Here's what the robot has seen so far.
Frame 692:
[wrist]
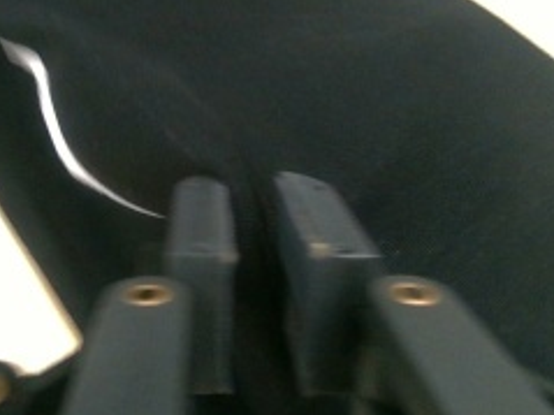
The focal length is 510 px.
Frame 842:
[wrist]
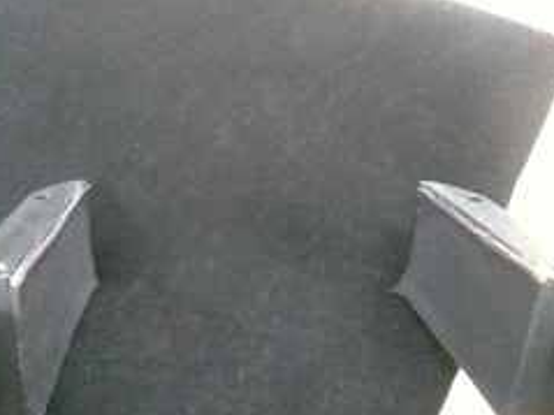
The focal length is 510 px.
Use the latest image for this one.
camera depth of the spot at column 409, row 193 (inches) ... 4
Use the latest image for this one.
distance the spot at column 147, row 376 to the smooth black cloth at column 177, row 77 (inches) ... 3
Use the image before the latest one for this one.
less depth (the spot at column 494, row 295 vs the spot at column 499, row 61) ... spot at column 494, row 295
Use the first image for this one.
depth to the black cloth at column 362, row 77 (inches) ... 8
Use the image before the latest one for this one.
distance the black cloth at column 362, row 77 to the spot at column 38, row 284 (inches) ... 5
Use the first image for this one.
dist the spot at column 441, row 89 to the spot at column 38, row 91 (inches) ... 6
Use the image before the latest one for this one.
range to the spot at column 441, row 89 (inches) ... 8
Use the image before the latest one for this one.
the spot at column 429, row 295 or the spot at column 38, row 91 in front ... spot at column 429, row 295
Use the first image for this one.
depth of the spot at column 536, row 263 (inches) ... 7
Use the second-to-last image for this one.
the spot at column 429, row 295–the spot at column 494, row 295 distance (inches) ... 4
